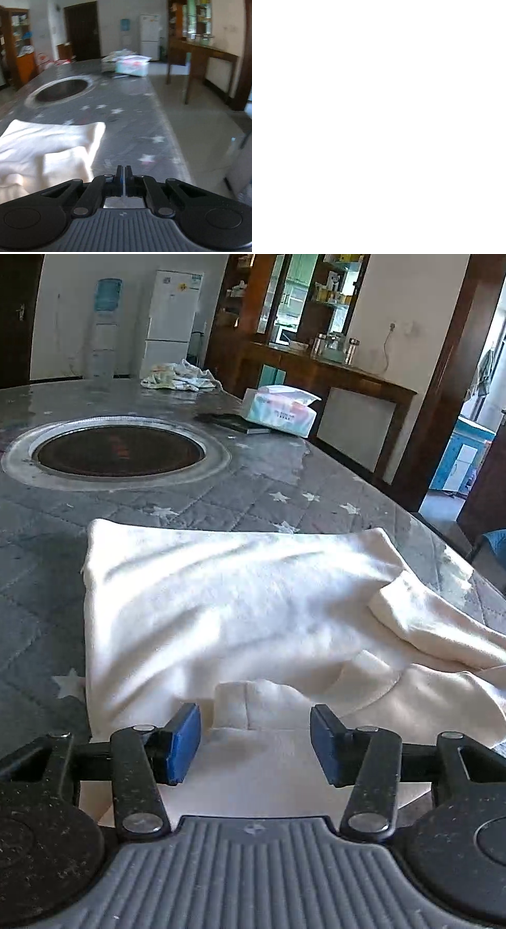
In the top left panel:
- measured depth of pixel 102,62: 34.8 inches.
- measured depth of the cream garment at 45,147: 10.1 inches.
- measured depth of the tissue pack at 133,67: 21.9 inches.
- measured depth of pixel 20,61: 96.8 inches.
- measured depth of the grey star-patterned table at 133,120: 12.9 inches.
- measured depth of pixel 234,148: 44.6 inches.
